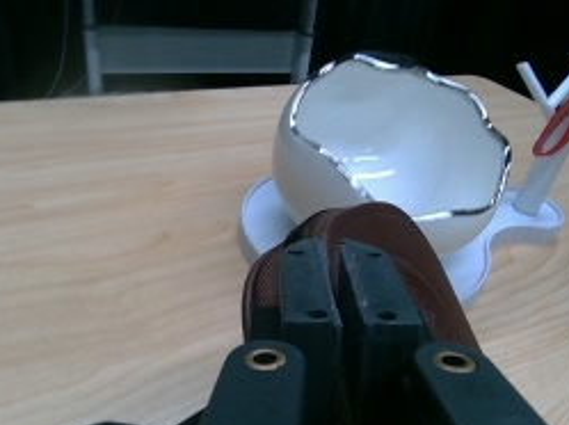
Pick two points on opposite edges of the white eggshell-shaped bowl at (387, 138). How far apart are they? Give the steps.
Actual span ≈ 12.7 cm
Opposite edges: (280, 125), (505, 178)
Span in the image = √((505 - 280)² + (178 - 125)²) = 231 px
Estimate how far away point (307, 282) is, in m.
0.091
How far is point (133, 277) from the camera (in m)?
0.287
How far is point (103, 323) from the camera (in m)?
0.258
